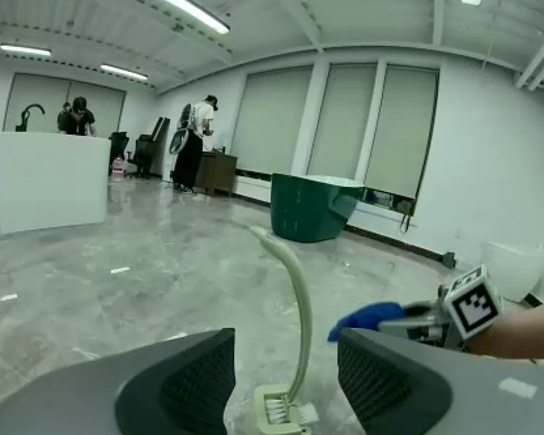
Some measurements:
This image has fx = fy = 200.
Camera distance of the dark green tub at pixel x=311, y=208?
Roughly 1.491 m from the viewpoint.

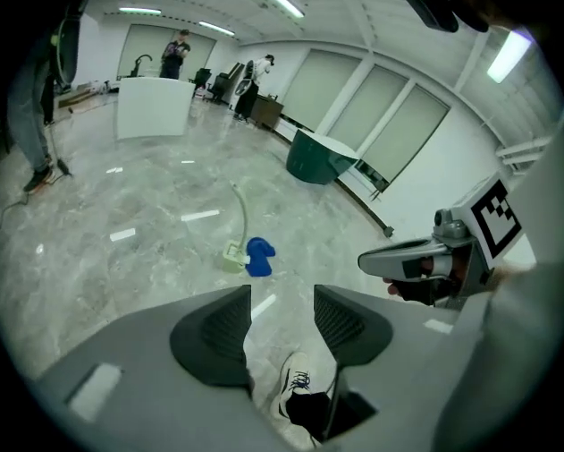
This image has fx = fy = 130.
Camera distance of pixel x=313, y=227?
Roughly 1.090 m from the viewpoint.

